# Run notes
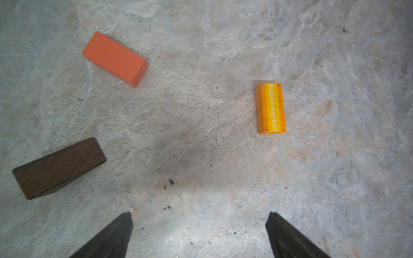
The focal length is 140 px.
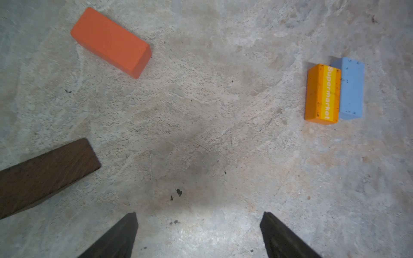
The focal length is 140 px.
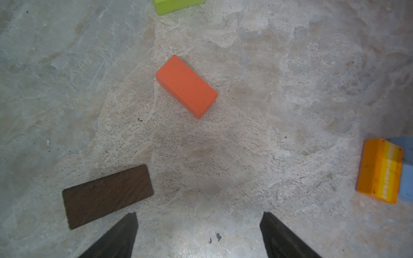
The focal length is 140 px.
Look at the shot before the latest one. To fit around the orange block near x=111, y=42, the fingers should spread 32 millimetres.
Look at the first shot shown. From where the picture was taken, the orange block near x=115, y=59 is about 159 millimetres away.
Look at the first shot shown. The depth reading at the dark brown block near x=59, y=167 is 141 millimetres.
